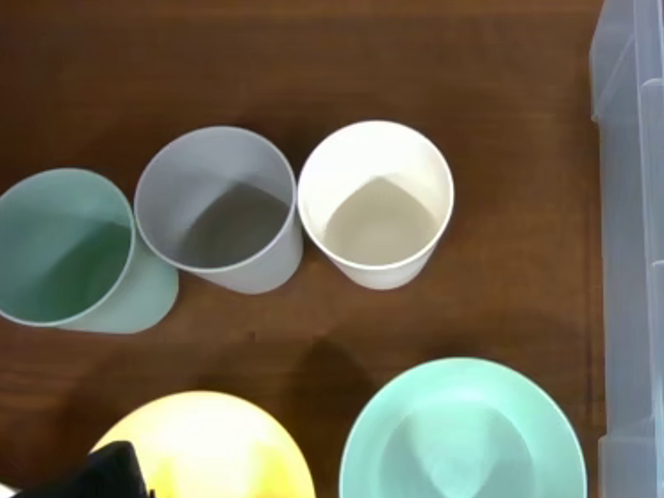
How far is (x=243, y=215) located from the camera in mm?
369

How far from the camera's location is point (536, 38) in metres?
0.401

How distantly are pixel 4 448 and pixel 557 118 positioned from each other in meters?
0.392

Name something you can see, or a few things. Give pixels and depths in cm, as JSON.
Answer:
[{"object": "white cup", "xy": [373, 202], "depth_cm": 36.0}, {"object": "grey cup", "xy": [222, 207], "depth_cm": 36.3}, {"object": "yellow bowl", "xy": [213, 477], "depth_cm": 33.1}, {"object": "mint bowl", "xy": [463, 468], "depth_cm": 31.4}, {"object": "green cup", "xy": [59, 249], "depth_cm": 34.8}]

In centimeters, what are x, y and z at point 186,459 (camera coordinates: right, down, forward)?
(-7.9, 11.7, 33.5)

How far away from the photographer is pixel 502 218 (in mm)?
359

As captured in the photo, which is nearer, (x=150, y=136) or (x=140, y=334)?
(x=140, y=334)

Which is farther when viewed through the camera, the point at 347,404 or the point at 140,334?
the point at 140,334

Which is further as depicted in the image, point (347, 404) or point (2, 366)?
point (2, 366)

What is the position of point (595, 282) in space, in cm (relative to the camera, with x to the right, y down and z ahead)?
(16.2, 2.1, 33.7)

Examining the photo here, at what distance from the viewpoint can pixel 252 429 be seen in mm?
318

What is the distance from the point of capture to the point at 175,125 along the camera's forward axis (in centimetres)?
41.3

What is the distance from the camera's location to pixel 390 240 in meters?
0.361

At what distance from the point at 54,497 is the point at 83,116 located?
38.8 centimetres

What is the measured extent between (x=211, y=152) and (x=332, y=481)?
19.0 cm

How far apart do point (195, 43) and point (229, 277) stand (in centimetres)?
21.2

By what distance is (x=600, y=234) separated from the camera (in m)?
0.345

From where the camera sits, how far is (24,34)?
45.3 centimetres
